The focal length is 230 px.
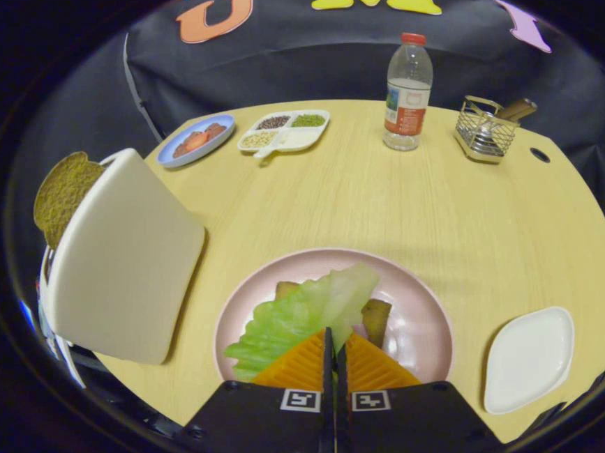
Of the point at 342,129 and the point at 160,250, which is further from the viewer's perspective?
the point at 342,129

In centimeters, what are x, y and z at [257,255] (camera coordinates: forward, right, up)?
(25.8, -5.3, -3.8)

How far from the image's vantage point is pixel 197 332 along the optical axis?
0.213 m

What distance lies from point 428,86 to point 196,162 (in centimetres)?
44.4

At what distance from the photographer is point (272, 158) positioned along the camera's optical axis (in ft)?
1.187

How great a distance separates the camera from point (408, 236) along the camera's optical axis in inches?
9.13

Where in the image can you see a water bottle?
[407, 93]

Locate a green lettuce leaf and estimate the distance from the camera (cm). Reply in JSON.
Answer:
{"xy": [303, 309], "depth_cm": 15.6}

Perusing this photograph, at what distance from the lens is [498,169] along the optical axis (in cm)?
25.8

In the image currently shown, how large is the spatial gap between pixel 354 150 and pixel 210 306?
32.7cm

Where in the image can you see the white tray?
(529, 358)

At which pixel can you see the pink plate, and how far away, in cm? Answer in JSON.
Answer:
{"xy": [425, 306], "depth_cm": 16.0}

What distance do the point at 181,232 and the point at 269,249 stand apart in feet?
0.349

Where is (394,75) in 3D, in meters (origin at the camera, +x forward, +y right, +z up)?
(0.220, 0.111, 0.242)

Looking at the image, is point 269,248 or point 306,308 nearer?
point 306,308

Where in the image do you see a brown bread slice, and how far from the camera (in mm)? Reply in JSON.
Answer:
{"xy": [377, 318], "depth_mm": 165}

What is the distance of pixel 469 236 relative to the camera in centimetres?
21.2

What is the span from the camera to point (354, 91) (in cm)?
54.7

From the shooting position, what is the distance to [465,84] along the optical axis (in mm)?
391

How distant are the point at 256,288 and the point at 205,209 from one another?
0.186 m

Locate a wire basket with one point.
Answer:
(486, 132)

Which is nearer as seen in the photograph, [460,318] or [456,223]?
[460,318]

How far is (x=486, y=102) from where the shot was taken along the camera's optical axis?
238 mm
